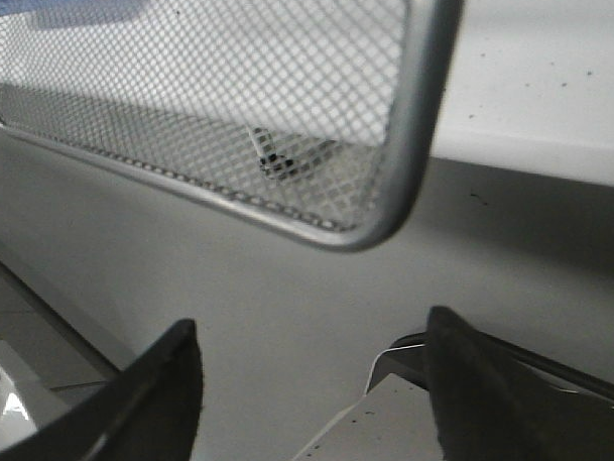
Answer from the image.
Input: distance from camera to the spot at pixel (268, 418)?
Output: 51.8 inches.
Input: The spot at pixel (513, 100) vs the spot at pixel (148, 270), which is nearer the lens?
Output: The spot at pixel (513, 100).
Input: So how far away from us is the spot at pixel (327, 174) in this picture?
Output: 5.6 inches.
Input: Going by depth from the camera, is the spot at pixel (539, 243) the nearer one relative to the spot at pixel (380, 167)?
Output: No.
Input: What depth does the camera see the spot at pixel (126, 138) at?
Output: 8.8 inches.
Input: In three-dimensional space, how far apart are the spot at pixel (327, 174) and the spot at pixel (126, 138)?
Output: 4.8 inches.
